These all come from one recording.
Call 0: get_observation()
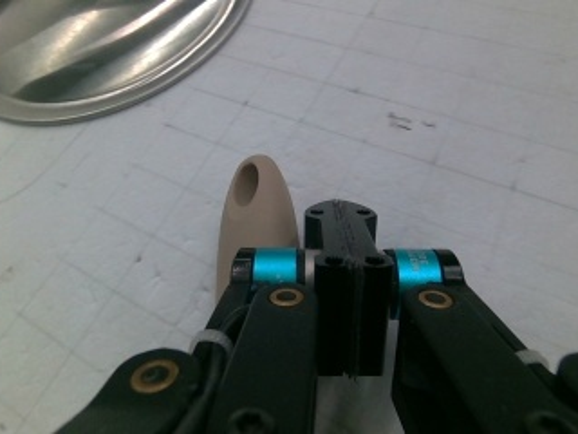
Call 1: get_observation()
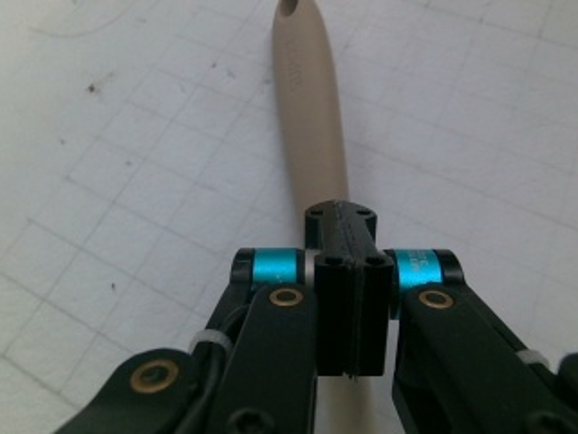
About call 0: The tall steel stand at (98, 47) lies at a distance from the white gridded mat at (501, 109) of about 0.158 metres.
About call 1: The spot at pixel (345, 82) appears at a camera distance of 0.158 metres.
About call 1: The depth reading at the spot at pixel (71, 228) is 0.142 metres.
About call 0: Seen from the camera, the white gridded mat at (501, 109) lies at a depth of 0.126 metres.
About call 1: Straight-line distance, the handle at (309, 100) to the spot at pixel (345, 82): 0.027 metres.
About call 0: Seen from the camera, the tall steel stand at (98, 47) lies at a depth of 0.165 metres.
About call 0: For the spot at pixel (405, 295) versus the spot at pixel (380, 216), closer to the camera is the spot at pixel (405, 295).
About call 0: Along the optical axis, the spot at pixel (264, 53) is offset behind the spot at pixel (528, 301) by 0.059 metres.
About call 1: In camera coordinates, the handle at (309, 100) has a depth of 0.140 metres.
